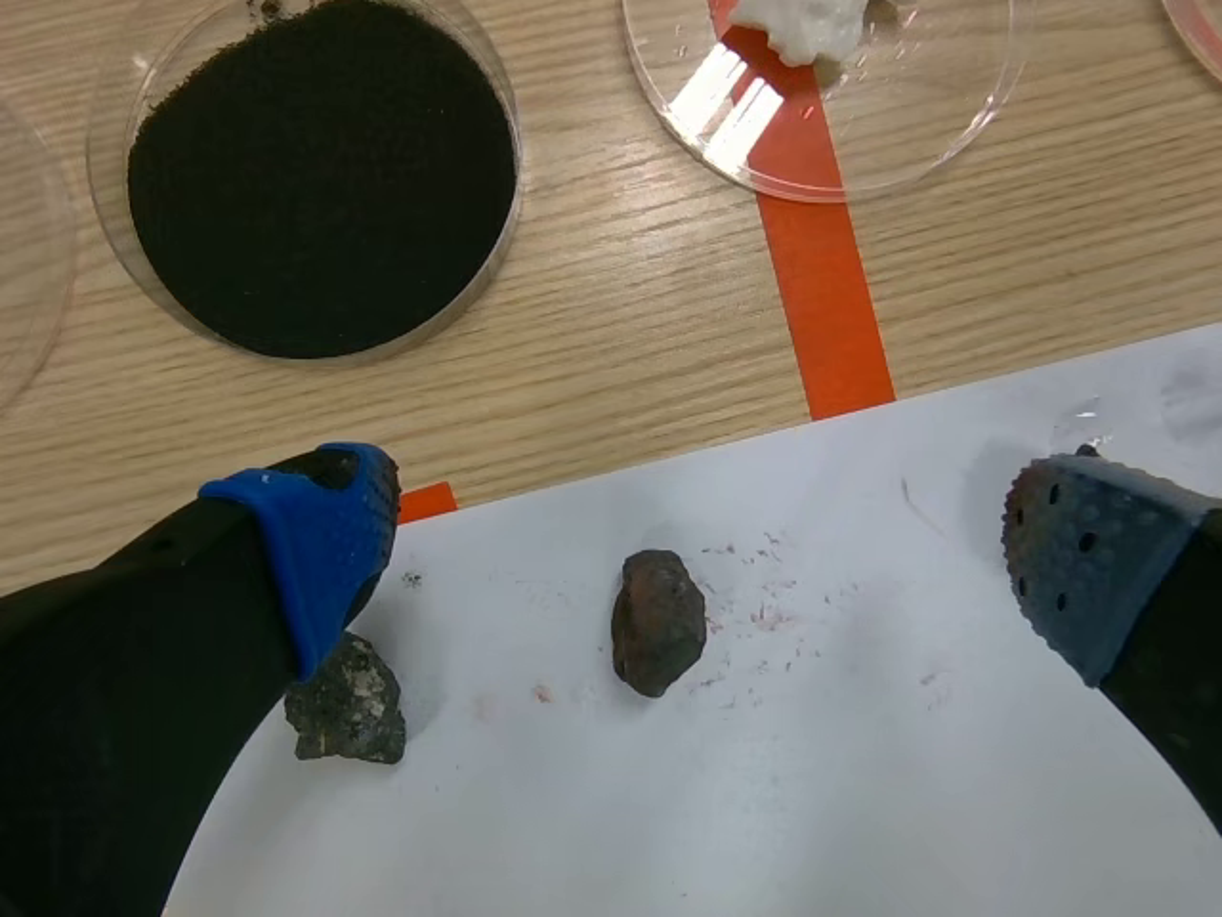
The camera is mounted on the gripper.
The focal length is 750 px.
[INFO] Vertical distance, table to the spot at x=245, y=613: 8.3 cm
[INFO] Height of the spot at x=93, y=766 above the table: 10.3 cm
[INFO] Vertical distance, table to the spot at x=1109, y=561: 9.2 cm
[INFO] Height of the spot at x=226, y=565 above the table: 8.7 cm
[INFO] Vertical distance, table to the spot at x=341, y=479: 6.4 cm
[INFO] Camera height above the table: 16.8 cm
